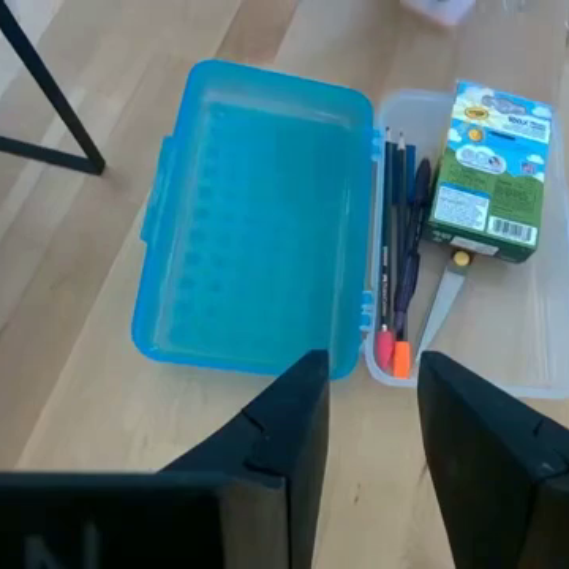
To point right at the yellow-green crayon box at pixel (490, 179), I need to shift 9.8 centimeters to the right and 0.8 centimeters up.
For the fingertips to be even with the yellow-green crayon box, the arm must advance 25.2 centimeters.
